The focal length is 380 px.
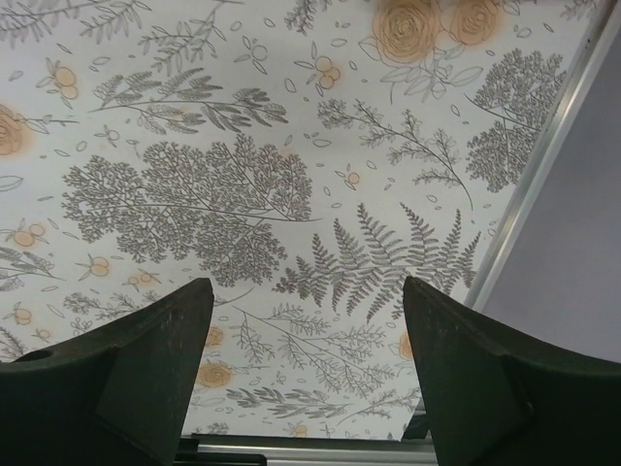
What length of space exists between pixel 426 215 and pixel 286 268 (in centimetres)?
10.6

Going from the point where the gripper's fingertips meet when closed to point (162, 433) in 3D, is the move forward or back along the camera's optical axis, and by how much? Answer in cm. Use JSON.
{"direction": "back", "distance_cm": 4.9}

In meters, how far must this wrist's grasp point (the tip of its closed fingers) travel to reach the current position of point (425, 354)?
0.05

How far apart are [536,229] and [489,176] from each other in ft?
0.26

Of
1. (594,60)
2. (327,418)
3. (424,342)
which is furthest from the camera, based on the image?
(327,418)

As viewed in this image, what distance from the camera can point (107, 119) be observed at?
0.22 m

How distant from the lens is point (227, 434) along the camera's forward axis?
13.40 inches

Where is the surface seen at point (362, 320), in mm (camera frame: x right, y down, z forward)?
(41, 67, 304)

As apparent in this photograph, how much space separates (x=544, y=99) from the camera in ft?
0.80

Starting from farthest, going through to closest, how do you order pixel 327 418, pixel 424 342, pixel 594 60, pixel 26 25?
1. pixel 327 418
2. pixel 594 60
3. pixel 26 25
4. pixel 424 342

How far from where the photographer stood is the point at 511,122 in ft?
0.82

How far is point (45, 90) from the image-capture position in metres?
0.21

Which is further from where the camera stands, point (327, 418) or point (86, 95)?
point (327, 418)

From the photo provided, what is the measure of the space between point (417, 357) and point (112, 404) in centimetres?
9.4

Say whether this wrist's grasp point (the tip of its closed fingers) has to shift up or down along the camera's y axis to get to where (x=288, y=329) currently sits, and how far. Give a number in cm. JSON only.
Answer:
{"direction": "down", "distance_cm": 5.3}

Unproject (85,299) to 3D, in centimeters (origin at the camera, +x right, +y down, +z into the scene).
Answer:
(-15.7, 4.3, 26.4)

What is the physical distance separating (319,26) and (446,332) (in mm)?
182

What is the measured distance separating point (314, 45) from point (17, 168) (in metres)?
0.19

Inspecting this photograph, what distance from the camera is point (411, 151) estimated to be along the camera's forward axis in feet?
0.82

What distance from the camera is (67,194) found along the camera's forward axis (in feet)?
0.76

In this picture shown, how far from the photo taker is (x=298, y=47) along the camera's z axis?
21.3cm

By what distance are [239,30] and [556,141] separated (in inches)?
8.96

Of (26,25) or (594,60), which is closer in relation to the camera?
(26,25)

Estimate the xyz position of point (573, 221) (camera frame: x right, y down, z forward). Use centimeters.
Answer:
(19.1, -1.1, 27.3)

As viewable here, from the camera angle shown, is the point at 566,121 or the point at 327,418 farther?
the point at 327,418

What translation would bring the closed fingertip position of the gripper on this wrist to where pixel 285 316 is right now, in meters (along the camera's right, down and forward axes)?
(-0.018, 0.042, 0.143)

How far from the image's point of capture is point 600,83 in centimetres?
26.3
